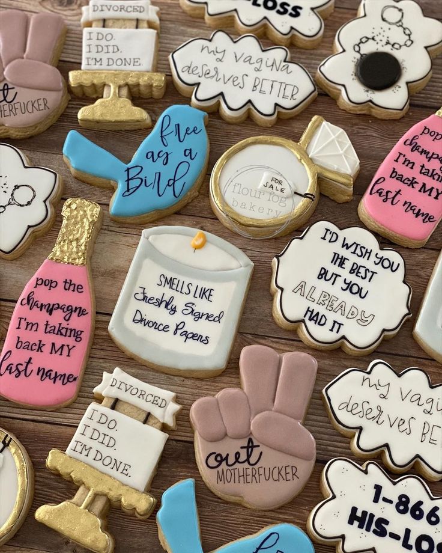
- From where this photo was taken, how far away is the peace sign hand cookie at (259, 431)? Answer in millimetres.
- 542 mm
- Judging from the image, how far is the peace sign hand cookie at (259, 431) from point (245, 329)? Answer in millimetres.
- 69 mm
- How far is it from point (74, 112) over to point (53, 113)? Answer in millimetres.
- 18 mm
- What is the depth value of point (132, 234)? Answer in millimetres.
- 598 mm
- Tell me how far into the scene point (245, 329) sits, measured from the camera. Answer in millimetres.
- 577 mm
